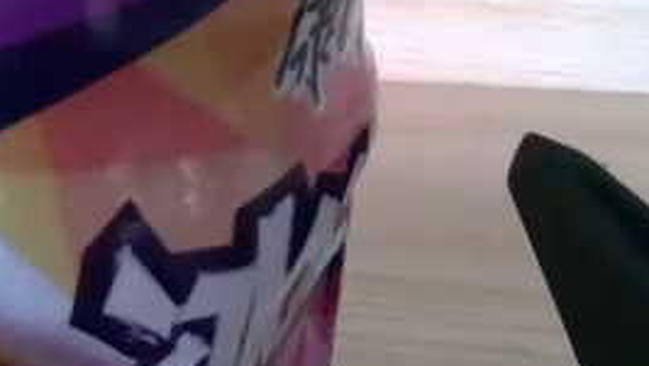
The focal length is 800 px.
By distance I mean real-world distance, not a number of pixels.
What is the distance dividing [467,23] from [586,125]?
0.230 feet

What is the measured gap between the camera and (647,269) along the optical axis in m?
0.102

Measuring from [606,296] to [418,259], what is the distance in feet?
0.592

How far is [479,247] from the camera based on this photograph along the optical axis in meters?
0.295

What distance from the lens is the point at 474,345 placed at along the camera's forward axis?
0.841ft

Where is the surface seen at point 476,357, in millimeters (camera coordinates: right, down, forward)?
(44, 53, 252)

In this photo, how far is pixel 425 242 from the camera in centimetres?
29.5

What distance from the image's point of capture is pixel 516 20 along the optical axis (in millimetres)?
385

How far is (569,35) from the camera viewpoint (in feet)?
1.267

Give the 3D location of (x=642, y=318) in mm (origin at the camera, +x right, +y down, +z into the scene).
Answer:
(35, 16, 100)

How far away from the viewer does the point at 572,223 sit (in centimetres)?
11.5

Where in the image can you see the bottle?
[30, 198]

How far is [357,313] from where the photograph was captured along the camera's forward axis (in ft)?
0.867
